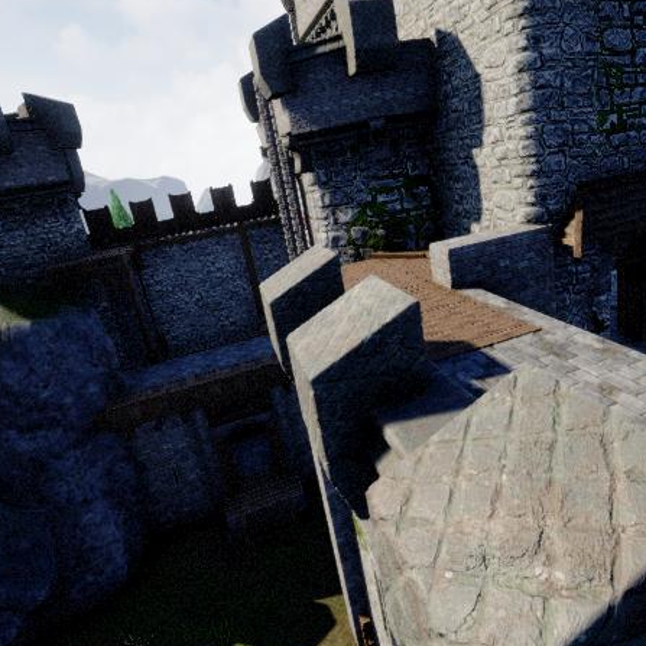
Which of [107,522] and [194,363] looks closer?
[107,522]

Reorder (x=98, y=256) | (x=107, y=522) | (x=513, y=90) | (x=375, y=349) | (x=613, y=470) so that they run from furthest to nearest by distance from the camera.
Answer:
(x=98, y=256)
(x=107, y=522)
(x=513, y=90)
(x=375, y=349)
(x=613, y=470)

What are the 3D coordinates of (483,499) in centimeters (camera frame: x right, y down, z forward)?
(83, 89, 237)

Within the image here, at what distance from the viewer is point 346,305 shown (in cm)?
540

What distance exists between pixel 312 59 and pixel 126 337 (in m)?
16.6

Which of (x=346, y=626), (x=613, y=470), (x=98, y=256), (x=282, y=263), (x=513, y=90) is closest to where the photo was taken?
(x=613, y=470)

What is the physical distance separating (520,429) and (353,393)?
2224 millimetres

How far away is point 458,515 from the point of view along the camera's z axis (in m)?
2.39

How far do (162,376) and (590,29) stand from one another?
18.7 meters

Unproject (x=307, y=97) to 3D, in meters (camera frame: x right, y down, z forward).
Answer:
(-0.49, -7.36, 14.63)

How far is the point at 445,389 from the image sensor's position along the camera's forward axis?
15.6 feet

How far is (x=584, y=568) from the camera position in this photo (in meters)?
1.85

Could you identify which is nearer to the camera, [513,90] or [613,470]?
[613,470]

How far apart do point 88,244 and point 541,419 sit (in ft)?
74.3

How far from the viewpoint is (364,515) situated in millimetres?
5082

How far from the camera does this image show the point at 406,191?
1518 centimetres

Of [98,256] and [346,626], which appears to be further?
[98,256]

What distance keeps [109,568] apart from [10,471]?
15.6 ft

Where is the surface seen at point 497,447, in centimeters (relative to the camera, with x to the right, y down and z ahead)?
(98, 69, 256)

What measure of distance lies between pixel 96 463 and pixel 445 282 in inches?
567

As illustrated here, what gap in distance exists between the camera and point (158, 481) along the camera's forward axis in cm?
1937

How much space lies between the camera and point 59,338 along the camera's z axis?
17935 millimetres

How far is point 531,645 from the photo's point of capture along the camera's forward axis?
1.78 m
